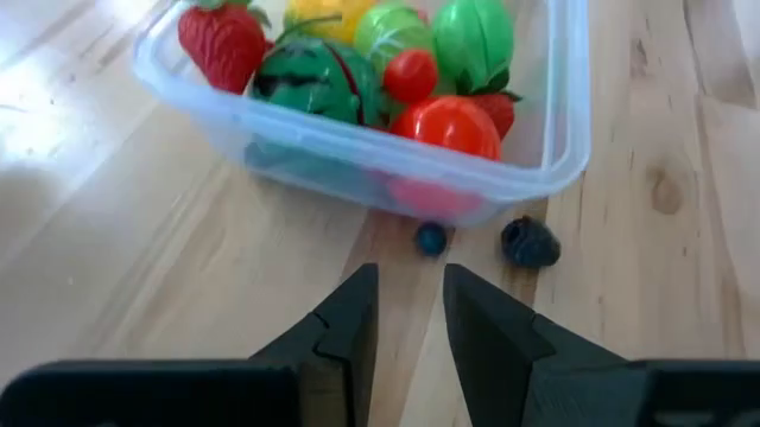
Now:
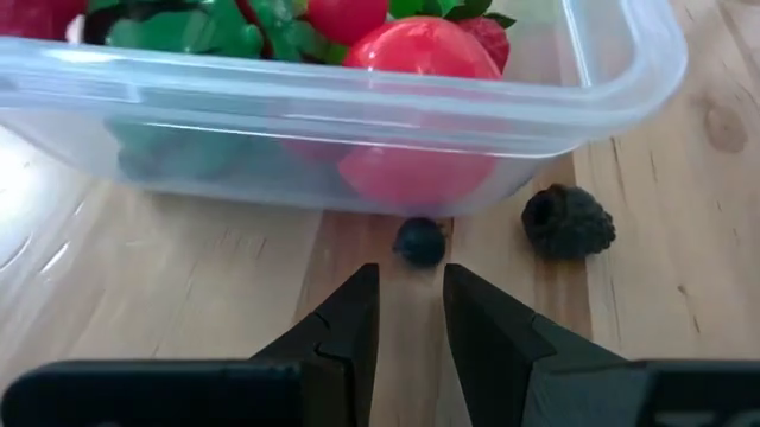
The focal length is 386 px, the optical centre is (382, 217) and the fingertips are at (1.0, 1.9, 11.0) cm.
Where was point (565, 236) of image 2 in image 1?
[525, 252]
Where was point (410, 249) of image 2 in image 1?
[423, 244]
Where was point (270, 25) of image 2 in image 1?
[364, 94]
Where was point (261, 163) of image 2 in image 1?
[342, 174]
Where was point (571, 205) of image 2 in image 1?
[531, 233]
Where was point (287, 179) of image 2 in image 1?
[354, 186]
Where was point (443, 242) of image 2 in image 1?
[445, 241]
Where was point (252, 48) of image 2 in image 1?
[349, 107]
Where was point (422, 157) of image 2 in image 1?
[438, 189]
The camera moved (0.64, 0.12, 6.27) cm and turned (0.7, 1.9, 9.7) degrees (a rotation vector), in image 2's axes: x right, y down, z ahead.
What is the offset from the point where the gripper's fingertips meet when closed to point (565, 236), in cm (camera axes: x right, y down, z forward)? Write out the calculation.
Match in image 1: (525, 252)
Lens distortion: small
Without the rotation = (525, 252) rotated by (-0.7, -1.9, -9.7) degrees = (515, 233)
Disparity in x = 515 - 565 = -50 px
Pixels from centre = 515 - 382 = 133 px
Depth = (focal length * move right - pixels from centre * move ahead) / disparity = (386 * 0.64 - 133 * 6.27) / (-50) = (247.04 - 833.91) / (-50) = -586.87 / (-50) = 11.7 cm
Right of the camera = (x - centre x) * depth / focal length = (565 - 382) * 11.7 / 386 = 5.5 cm
Down from the camera = (y - centre y) * depth / focal length = (236 - 217) * 11.7 / 386 = 0.6 cm
From the fingertips = (right, down, depth) - fingertips = (5.5, 0.6, 11.7) - (1.0, 1.9, 11.0) = (4.5, -1.3, 0.7) cm
Between the fingers? maybe
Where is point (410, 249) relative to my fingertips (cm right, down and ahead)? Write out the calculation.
Match in image 1: (423, 244)
Lens distortion: small
Without the rotation = (423, 244) rotated by (-0.7, -1.9, -9.7) degrees = (415, 242)
Disparity in y = 242 - 249 = -7 px, too small to triangulate
Estimated depth ~ 11.7 cm
Right of the camera = (x - centre x) * depth / focal length = (410 - 382) * 11.7 / 386 = 0.8 cm
Down from the camera = (y - centre y) * depth / focal length = (249 - 217) * 11.7 / 386 = 1.0 cm
From the fingertips = (right, down, depth) - fingertips = (0.8, 1.0, 11.7) - (1.0, 1.9, 11.0) = (-0.2, -0.9, 0.7) cm
Between the fingers? maybe
